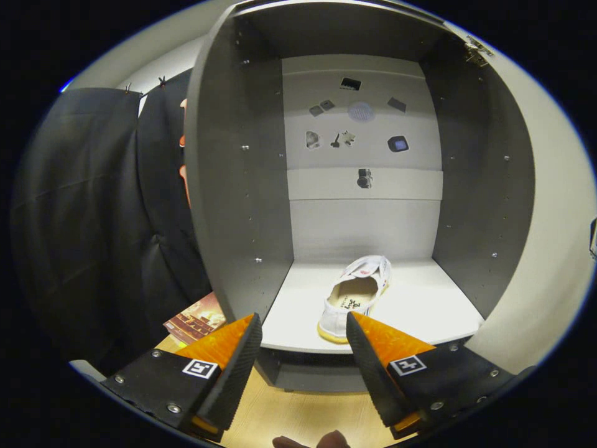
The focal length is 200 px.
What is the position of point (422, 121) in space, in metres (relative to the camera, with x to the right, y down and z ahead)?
(0.276, -0.270, 0.341)

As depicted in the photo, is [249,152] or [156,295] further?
[156,295]

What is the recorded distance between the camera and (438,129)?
333mm

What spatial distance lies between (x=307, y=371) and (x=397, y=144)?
0.630m

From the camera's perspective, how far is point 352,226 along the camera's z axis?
45.6cm

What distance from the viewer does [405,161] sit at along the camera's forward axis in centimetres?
38.5

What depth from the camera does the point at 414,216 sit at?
41.5 centimetres

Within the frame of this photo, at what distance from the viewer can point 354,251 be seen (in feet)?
1.565

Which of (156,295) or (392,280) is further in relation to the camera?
(156,295)

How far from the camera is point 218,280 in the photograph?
20.5 cm

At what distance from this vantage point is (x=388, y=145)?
38.2 centimetres

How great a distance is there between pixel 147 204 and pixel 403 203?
117.5 centimetres

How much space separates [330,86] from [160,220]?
3.440ft

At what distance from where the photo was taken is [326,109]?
382 millimetres

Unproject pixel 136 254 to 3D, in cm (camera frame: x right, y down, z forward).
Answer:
(-89.2, 17.6, 84.7)

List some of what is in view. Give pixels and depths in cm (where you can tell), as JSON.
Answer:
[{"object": "grey laminate shoe cabinet", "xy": [237, 186], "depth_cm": 24.4}, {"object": "smooth white shelf", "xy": [430, 305], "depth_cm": 29.4}, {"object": "white canvas slip-on shoe", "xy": [358, 295]}]

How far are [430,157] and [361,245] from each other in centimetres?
29.1

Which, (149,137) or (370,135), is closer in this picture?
(370,135)
